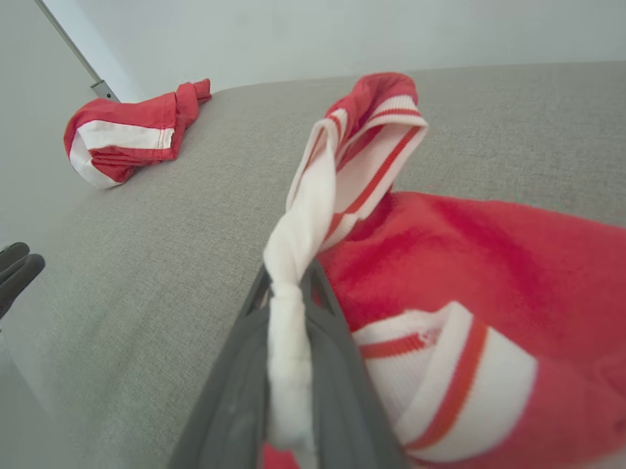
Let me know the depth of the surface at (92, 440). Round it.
0.20 m
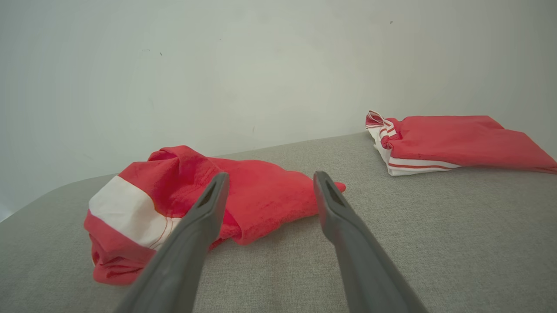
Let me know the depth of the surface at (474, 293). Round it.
0.16 m
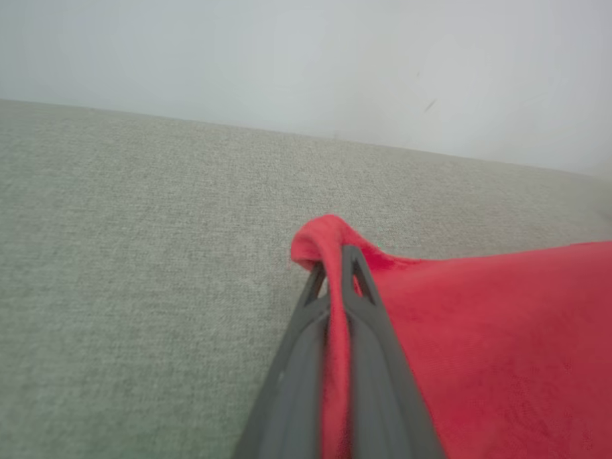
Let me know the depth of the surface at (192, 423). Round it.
0.10 m
